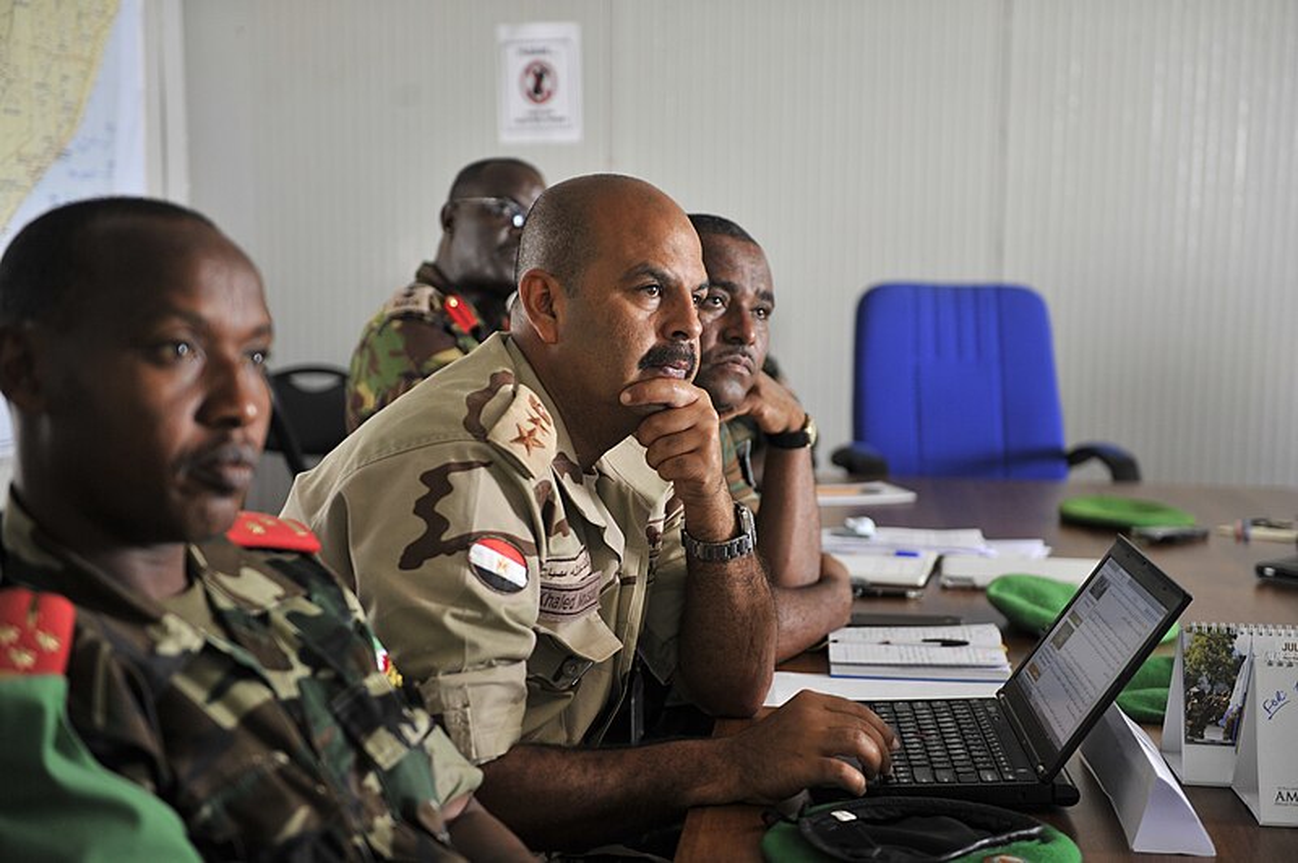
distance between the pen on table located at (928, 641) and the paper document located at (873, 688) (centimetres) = 16.9
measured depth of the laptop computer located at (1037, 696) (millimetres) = 2110
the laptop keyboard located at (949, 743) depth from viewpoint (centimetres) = 207.8
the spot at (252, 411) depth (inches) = 63.2
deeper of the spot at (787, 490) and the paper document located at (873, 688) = spot at (787, 490)
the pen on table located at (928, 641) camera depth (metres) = 2.481
